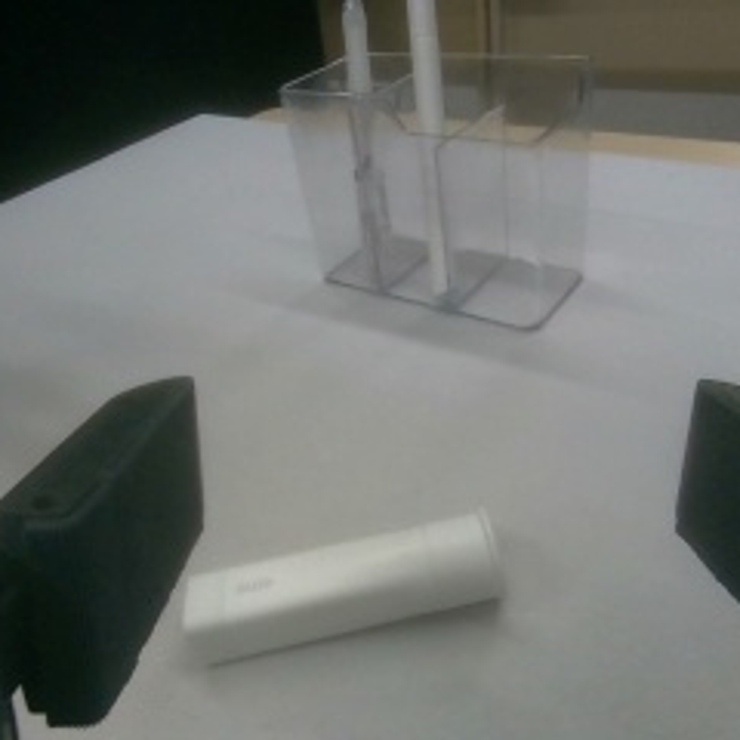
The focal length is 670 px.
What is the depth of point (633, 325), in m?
0.294
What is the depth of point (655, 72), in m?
1.607
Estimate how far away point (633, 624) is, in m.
0.184
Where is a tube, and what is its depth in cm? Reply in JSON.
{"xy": [343, 587], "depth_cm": 18.2}
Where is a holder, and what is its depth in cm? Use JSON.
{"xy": [451, 186], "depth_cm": 27.7}
